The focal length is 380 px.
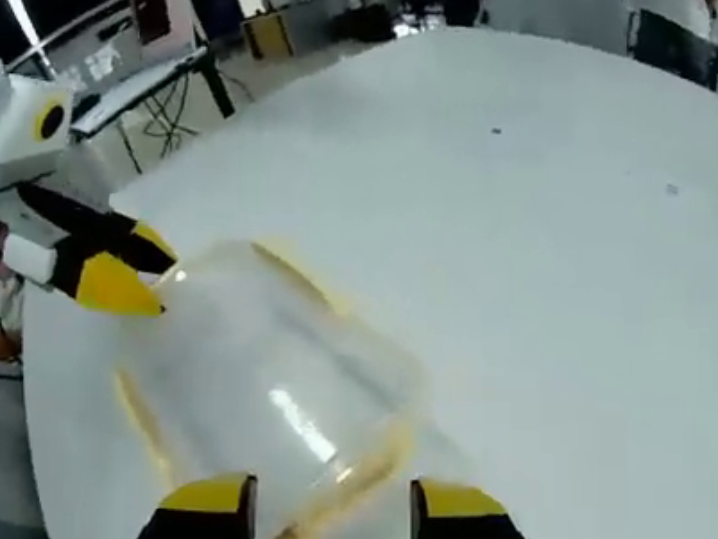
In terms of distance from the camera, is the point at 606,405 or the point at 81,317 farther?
the point at 81,317

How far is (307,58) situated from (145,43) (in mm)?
3970

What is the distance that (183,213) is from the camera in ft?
1.401

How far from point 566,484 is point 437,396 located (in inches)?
3.55

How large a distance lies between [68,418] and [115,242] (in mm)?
177

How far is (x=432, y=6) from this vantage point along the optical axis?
390.3 cm

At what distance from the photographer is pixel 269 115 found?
611mm

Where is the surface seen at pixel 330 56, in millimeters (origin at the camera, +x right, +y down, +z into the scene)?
(-274, -2497, 3929)

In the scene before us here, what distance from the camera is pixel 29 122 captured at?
0.464 feet

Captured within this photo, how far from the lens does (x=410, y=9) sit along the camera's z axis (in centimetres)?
405.2

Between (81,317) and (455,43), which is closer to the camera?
(81,317)

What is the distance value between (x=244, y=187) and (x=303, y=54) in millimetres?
4739

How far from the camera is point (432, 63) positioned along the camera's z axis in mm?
645

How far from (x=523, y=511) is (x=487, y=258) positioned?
6.89 inches

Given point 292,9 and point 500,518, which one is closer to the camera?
point 500,518

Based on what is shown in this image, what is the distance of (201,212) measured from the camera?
41.8cm

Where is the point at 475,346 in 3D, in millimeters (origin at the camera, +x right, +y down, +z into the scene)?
(72, 45, 222)

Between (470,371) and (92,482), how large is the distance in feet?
0.917

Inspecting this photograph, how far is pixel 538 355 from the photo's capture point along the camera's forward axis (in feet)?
0.680

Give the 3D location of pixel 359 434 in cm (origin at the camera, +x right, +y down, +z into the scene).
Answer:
(0.1, 9.1, 19.6)

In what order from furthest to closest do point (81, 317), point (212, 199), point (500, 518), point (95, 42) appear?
point (95, 42) → point (212, 199) → point (81, 317) → point (500, 518)

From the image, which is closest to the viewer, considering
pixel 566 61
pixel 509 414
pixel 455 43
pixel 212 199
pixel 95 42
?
pixel 509 414

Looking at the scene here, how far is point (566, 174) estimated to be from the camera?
0.325 meters
